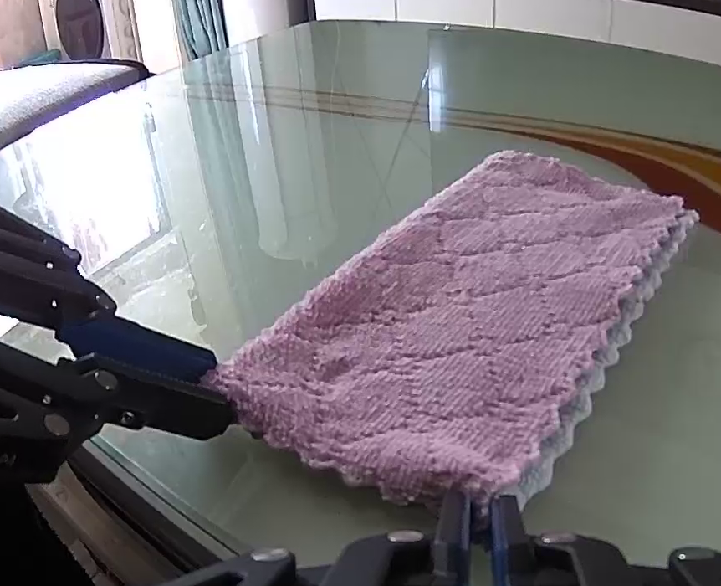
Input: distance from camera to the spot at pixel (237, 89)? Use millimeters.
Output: Somewhere near 570 millimeters.
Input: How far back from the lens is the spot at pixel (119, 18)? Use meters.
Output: Somewhere near 2.502 meters.
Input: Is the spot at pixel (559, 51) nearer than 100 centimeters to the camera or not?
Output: Yes
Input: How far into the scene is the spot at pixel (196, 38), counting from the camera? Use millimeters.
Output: Around 2406 millimeters.
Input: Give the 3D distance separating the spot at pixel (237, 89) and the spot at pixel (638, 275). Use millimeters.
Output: I'd say 461 millimeters.
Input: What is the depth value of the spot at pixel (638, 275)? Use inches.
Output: Estimated at 8.3 inches.
